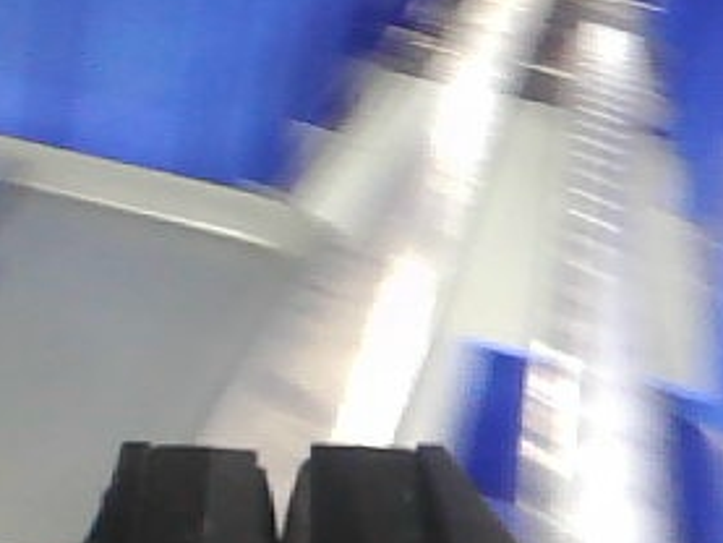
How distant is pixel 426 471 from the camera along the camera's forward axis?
10.5 cm

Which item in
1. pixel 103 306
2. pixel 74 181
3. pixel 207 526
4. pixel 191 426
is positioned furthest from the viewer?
pixel 74 181

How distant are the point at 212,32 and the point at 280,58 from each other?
2.7 centimetres

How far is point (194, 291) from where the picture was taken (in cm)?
43.4

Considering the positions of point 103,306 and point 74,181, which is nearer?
point 103,306

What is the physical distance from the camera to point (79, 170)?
0.494 m

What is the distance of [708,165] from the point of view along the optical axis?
55.3 centimetres

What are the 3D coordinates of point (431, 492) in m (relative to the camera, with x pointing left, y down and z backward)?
(-0.005, 0.017, -0.103)

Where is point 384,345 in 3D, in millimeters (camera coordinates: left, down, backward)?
(-7, 23, -394)

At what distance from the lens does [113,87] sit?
0.497m

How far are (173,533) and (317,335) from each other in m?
0.293

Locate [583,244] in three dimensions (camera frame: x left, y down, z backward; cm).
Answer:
(-10.2, -1.3, -60.1)

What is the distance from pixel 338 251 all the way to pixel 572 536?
136mm

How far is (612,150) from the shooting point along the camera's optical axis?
0.762m

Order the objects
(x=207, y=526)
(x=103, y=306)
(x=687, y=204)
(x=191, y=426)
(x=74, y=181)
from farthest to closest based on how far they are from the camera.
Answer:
(x=687, y=204), (x=74, y=181), (x=103, y=306), (x=191, y=426), (x=207, y=526)

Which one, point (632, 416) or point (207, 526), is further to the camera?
point (632, 416)

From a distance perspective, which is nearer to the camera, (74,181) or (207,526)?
(207,526)

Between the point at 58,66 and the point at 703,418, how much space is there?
0.273 metres

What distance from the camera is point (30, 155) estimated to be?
0.497 metres

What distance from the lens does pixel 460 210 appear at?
1.690ft

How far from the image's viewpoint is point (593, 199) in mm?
667

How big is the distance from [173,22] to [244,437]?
0.207 metres
